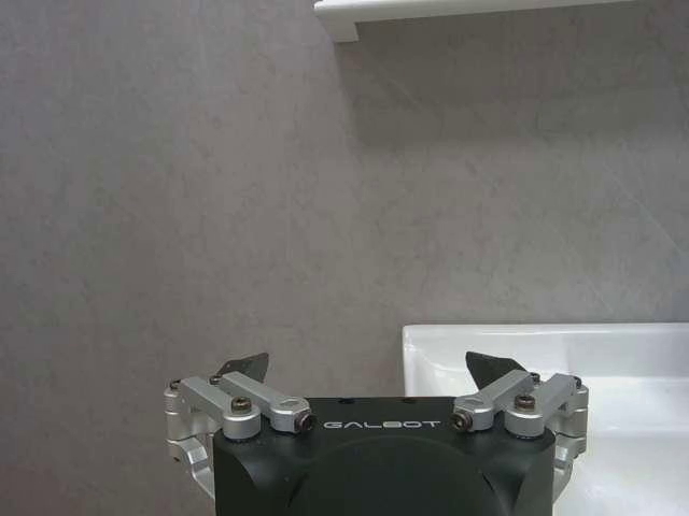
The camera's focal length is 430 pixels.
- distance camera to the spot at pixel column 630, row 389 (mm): 531
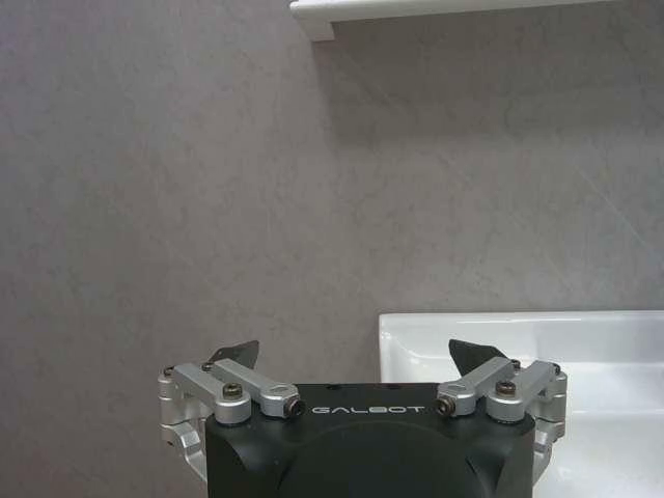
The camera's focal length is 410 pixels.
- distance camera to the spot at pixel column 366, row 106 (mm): 511
